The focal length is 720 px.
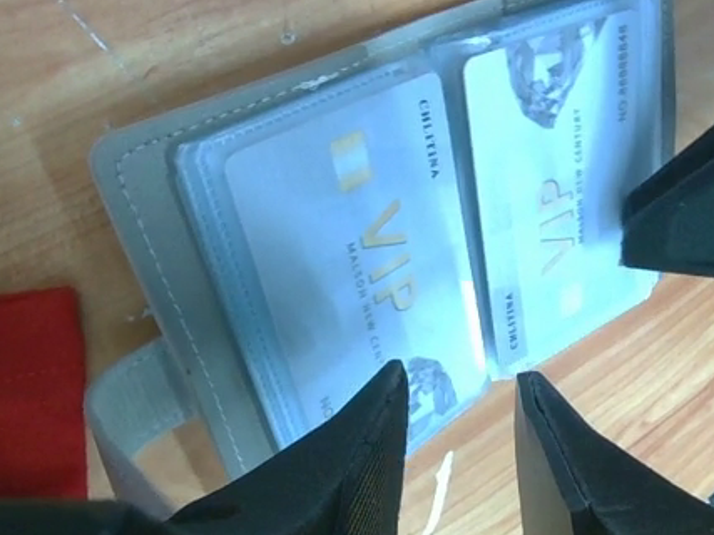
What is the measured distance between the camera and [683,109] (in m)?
0.22

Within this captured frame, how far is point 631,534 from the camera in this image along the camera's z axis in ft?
0.20

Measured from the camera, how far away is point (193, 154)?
12.9 centimetres

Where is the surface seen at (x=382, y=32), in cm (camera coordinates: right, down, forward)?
(0.6, -5.2, 16.2)

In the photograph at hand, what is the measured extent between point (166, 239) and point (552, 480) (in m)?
0.08

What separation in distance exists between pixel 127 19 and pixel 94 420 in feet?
0.24

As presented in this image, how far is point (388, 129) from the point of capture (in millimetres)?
152

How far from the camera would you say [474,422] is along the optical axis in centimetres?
21.5

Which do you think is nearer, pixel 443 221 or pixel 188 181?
pixel 188 181

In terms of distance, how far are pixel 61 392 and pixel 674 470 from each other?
24.2 centimetres

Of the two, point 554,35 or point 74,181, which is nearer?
point 74,181

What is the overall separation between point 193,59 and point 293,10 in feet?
0.08

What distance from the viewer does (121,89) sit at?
14.1cm

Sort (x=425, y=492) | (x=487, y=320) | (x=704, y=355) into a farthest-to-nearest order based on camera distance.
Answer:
(x=704, y=355)
(x=425, y=492)
(x=487, y=320)

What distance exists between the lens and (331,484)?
0.09m

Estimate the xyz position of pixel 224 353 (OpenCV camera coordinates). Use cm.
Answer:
(-2.5, 1.7, 14.5)

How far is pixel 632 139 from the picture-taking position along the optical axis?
0.19m

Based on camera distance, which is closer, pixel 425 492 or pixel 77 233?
pixel 77 233

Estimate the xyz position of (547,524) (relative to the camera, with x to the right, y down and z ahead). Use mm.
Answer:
(26, 35, 94)

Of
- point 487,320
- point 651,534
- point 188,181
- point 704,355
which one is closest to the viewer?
point 651,534

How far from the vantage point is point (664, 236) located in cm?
17.4

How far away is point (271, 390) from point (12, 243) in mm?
55

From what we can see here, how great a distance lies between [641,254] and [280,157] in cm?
9.9
